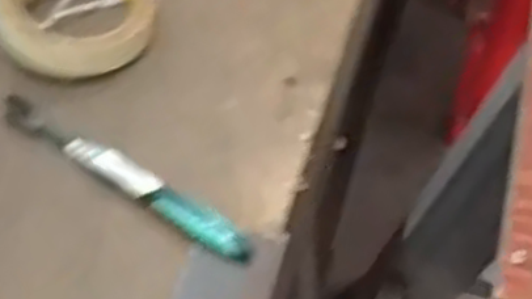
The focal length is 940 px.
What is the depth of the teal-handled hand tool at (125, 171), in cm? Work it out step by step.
Edge pixels: (4, 104), (251, 255)
Actual span across the line of sight ≈ 16.2 cm
Span in the image = √((251 − 4)² + (255 − 104)²) = 289 px
Depth = focal length × actual span / span in the image = 940 × 16.2 / 289 = 52.7 cm
